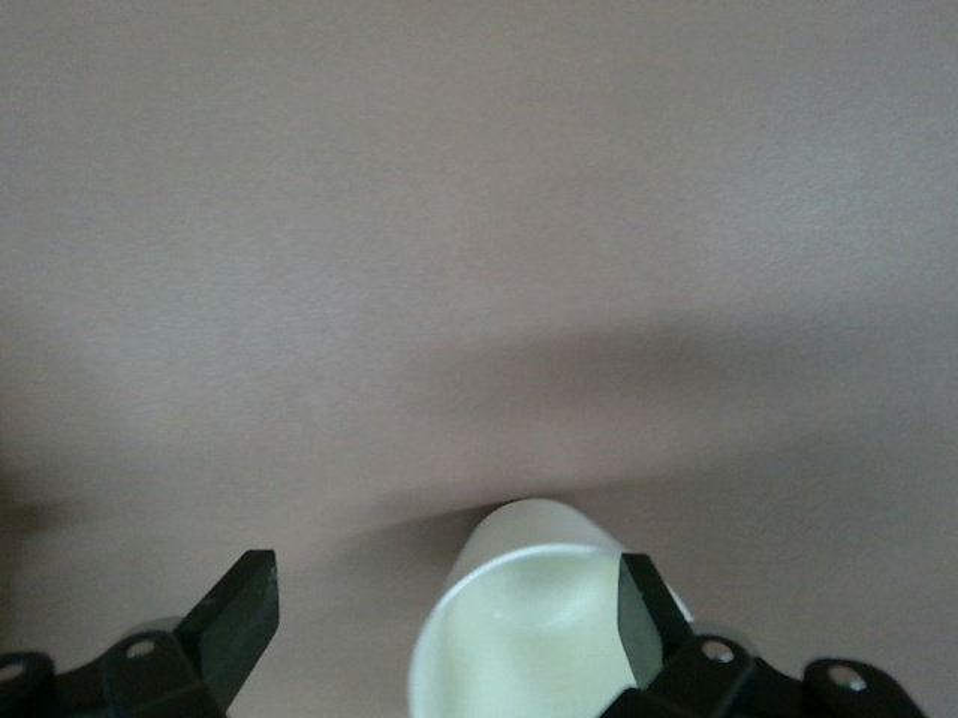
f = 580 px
Question: Work out how the tool tip must move in its own frame to touch the cup near 517,642.
Answer: Right 0.023m / down 0.050m / forward 0.054m.

